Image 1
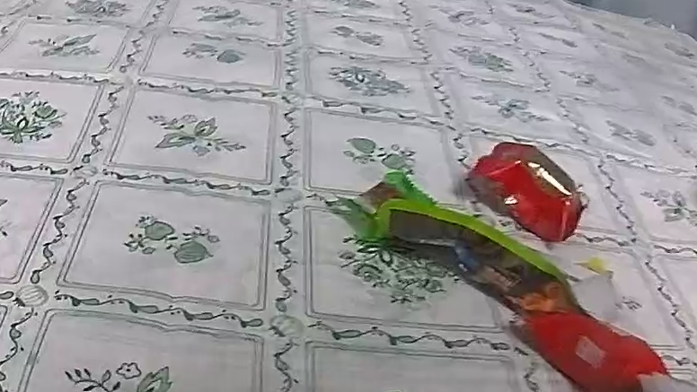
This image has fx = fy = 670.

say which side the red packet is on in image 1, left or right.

Right

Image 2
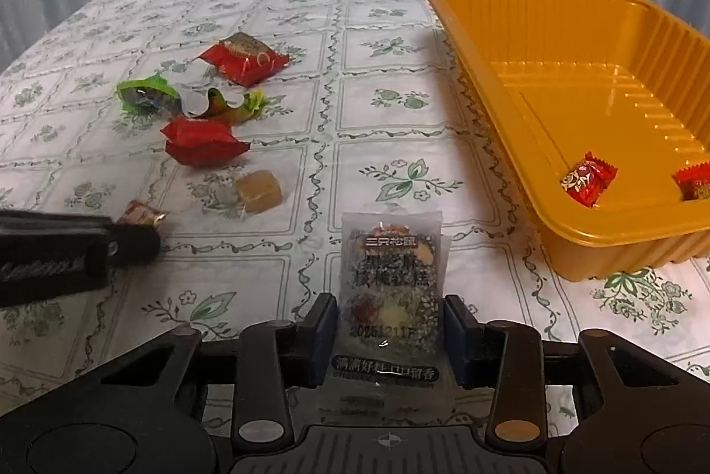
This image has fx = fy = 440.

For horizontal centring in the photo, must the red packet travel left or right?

Left

